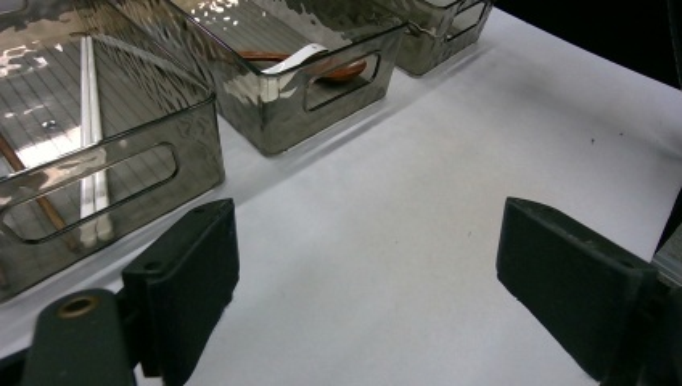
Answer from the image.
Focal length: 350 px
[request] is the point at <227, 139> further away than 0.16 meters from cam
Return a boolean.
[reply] true
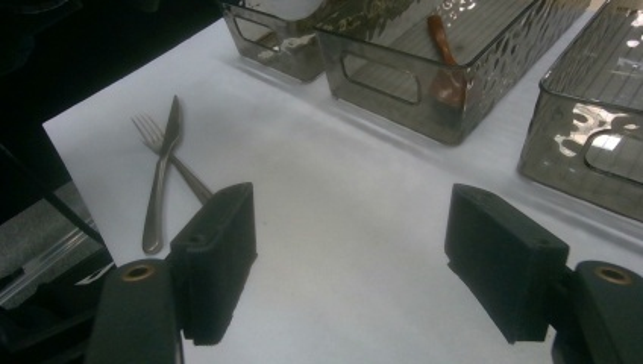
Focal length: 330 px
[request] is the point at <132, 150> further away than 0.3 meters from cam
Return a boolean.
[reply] true
